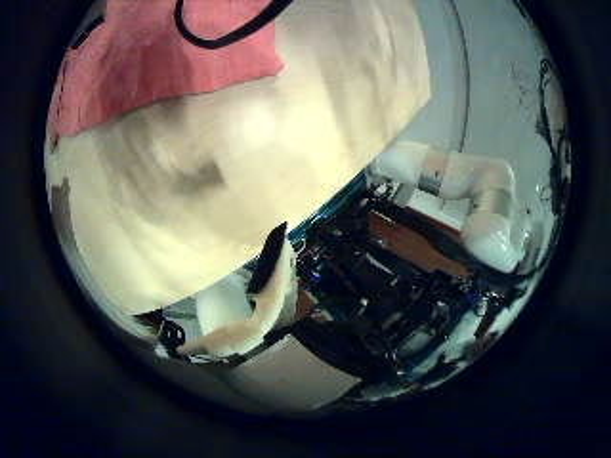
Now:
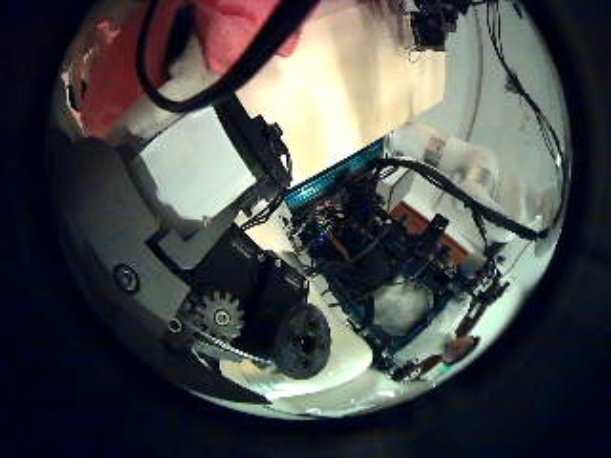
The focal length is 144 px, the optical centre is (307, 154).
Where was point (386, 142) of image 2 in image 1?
[369, 171]
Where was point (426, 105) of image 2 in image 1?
[410, 115]
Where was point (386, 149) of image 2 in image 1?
[370, 179]
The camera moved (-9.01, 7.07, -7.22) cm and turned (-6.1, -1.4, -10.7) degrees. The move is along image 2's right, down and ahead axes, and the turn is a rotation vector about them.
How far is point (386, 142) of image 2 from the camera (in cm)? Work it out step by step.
Match in image 1: (369, 171)
Lens distortion: too large to triangulate
Depth ≈ 39.8 cm
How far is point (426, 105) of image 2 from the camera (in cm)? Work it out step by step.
Match in image 1: (410, 115)
Lens distortion: too large to triangulate
Depth ≈ 37.4 cm
